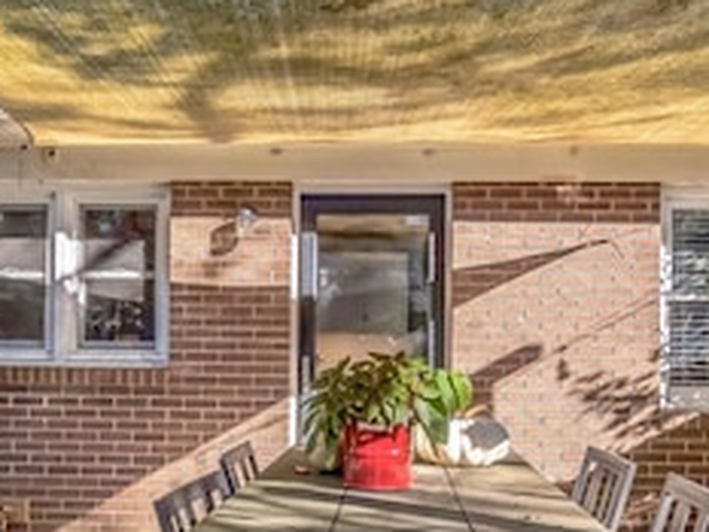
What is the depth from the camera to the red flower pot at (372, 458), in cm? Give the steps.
Edges: (341, 458), (413, 458)
True size parallel to the image plane ~ 23.4 cm
Apparent size = 413 - 341 = 72 px
Focal length ~ 980 px
Depth = focal length * true size / apparent size = 980 * 23.4 / 72 = 318.5 cm
